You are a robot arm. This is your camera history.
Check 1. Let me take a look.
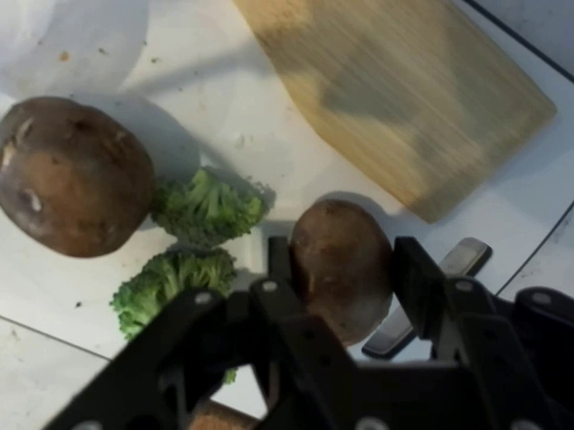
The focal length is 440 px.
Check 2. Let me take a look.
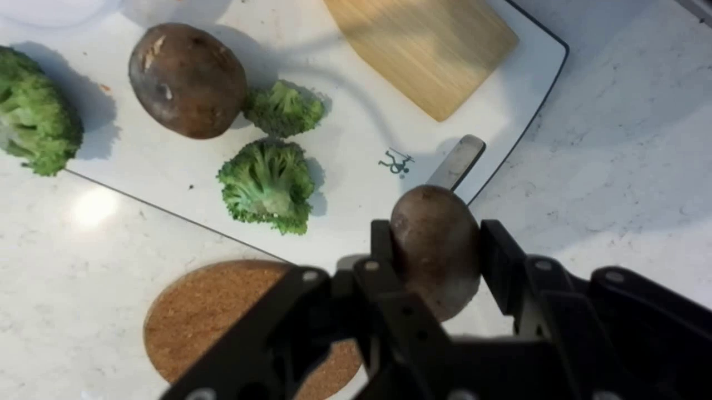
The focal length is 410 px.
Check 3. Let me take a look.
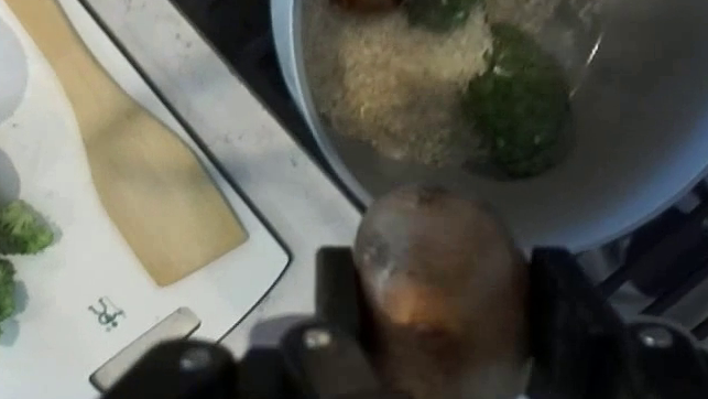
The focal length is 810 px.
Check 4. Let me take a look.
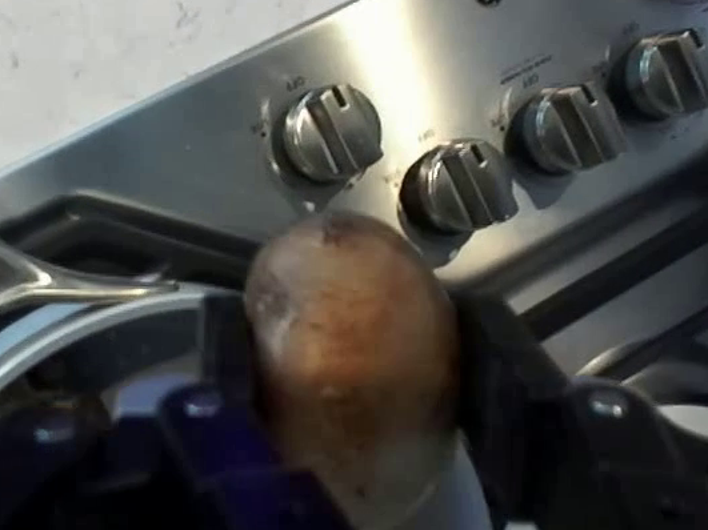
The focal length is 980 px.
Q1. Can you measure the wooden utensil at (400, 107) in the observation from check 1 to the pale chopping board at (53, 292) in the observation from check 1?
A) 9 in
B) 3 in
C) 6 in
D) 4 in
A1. C) 6 in

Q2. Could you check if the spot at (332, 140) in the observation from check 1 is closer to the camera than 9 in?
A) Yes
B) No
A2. A) Yes

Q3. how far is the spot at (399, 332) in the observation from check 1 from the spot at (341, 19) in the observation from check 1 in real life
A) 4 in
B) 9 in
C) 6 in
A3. C) 6 in

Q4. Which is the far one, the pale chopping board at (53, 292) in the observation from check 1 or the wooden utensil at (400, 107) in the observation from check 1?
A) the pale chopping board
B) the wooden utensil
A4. A) the pale chopping board

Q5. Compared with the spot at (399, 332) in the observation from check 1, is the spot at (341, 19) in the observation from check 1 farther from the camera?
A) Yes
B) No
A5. B) No

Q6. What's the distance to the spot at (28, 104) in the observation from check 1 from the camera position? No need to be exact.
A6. 5 in

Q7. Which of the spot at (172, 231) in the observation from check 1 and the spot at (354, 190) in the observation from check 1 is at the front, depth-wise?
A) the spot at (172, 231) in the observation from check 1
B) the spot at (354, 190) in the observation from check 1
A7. A) the spot at (172, 231) in the observation from check 1

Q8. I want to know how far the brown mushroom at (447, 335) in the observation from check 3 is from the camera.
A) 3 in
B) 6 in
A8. B) 6 in

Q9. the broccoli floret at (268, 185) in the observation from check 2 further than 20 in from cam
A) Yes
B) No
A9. B) No

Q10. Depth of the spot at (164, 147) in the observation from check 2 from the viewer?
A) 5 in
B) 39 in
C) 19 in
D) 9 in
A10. D) 9 in

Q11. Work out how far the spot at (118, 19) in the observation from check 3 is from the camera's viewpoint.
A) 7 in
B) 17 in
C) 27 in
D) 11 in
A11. B) 17 in

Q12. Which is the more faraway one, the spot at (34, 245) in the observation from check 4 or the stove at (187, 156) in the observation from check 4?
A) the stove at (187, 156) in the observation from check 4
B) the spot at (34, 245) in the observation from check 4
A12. A) the stove at (187, 156) in the observation from check 4

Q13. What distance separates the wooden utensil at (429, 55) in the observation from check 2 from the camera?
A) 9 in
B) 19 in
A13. A) 9 in

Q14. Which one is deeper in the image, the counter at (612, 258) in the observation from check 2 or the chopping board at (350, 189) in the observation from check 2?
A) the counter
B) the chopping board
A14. A) the counter

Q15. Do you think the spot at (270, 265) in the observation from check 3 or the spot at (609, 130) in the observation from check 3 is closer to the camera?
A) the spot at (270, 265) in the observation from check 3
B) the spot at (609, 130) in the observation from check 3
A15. B) the spot at (609, 130) in the observation from check 3

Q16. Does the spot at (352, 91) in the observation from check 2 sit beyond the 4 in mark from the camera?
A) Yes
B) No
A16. A) Yes

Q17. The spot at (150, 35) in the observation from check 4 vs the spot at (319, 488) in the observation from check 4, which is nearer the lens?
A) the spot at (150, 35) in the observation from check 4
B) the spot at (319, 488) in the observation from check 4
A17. B) the spot at (319, 488) in the observation from check 4

